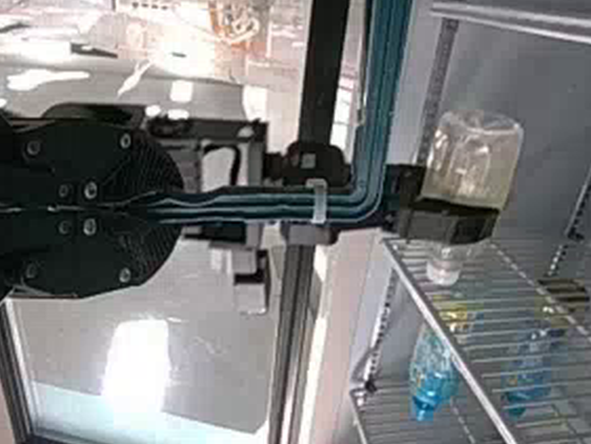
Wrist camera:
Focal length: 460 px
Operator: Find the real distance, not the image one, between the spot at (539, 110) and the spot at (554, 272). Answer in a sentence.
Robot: It comes to 27.4 cm.
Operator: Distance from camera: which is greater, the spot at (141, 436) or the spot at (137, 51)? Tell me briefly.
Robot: The spot at (141, 436).
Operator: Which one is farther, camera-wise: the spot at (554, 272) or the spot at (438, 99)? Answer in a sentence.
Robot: The spot at (554, 272) is further.
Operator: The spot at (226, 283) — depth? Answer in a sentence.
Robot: The spot at (226, 283) sits about 70.4 cm away.
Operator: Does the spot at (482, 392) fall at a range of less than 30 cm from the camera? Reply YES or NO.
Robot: NO
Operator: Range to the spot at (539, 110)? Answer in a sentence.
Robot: It's about 55.8 cm away.
